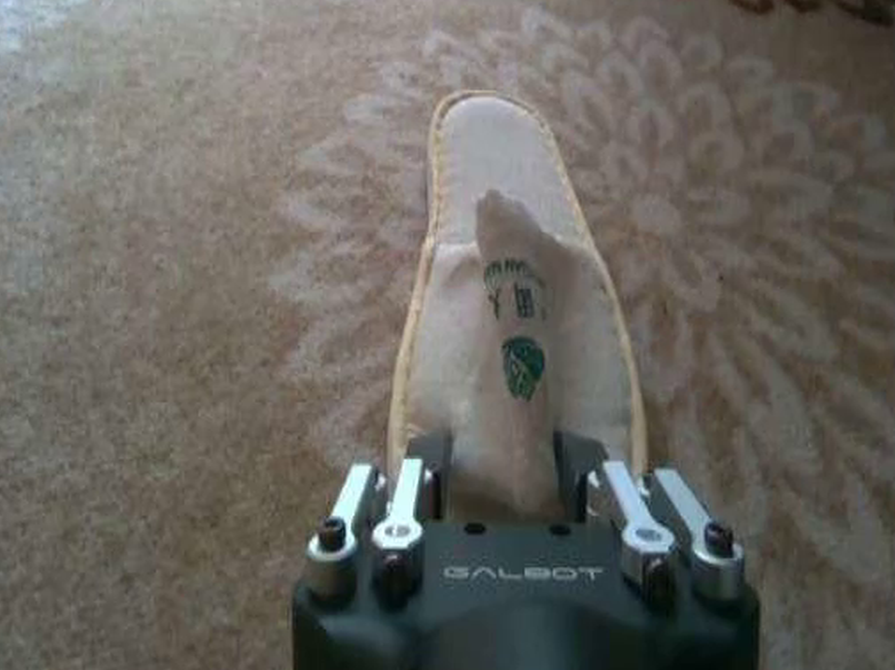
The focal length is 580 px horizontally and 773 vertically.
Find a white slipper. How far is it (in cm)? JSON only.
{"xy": [516, 353], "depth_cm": 21.6}
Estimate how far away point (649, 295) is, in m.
0.29
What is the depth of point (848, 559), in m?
0.22
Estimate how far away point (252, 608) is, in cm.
19.5
